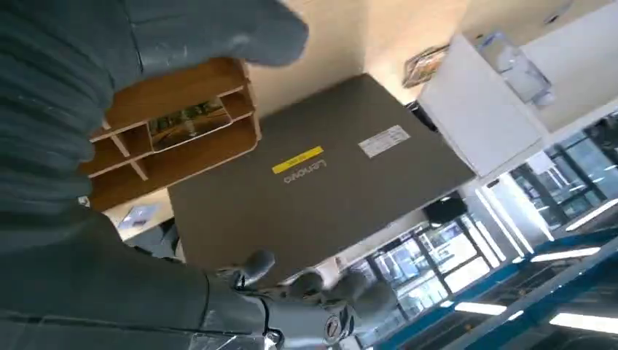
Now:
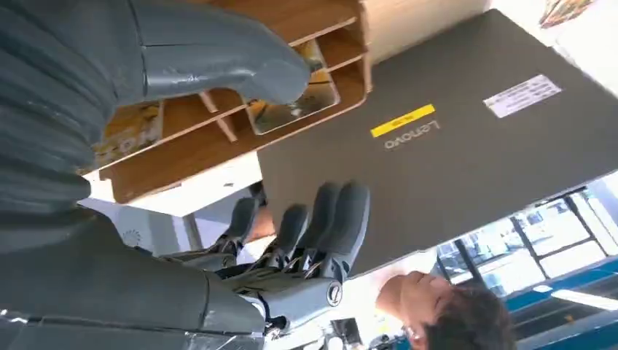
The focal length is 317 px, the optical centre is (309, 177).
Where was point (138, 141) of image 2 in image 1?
hidden
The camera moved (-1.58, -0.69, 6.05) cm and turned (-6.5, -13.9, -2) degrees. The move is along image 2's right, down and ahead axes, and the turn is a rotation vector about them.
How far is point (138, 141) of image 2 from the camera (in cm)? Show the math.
Match in image 1: hidden, so can't triangulate
Estimated depth ≈ 15.9 cm
